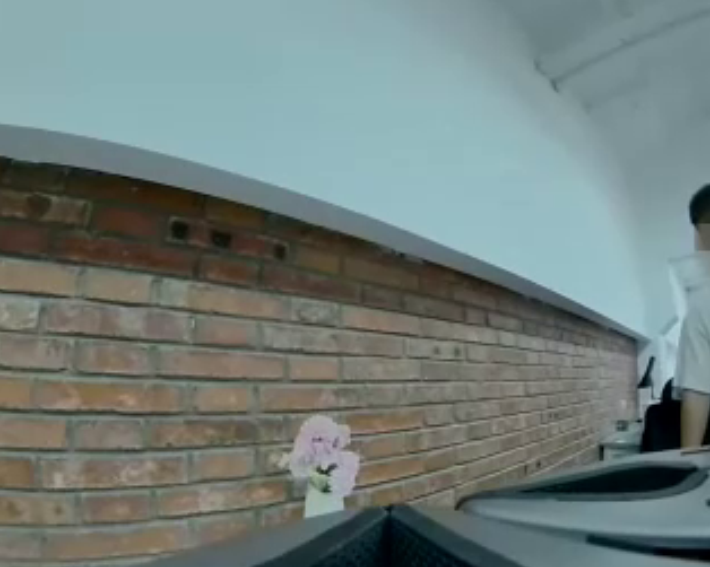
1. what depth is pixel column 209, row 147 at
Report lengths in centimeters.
Close to 49.9 cm.
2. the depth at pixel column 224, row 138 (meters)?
Roughly 0.517 m from the viewpoint.
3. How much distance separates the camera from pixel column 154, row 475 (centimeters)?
Roughly 45.0 cm from the viewpoint.
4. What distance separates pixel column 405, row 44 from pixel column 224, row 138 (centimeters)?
About 66.7 cm.
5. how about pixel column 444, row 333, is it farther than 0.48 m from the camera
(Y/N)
Y
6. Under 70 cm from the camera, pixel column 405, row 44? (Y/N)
N
